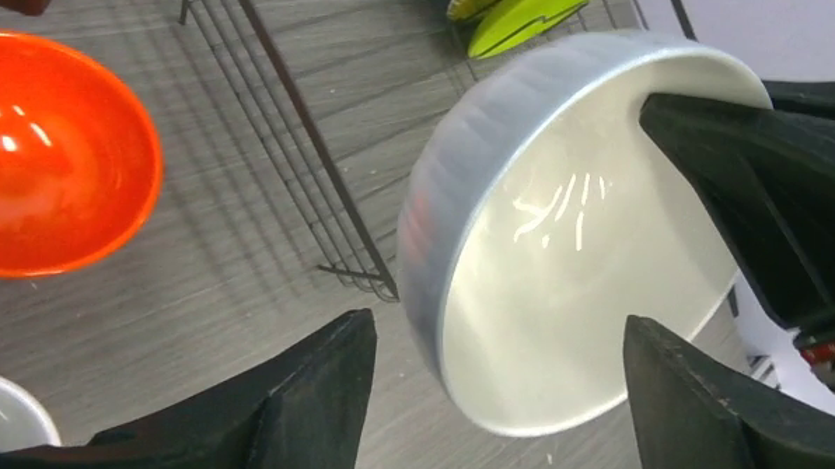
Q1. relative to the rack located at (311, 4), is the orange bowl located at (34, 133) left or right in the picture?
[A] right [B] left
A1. B

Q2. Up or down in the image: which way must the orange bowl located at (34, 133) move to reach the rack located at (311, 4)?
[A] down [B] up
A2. B

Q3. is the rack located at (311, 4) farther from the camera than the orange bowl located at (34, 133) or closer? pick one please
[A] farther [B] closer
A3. A

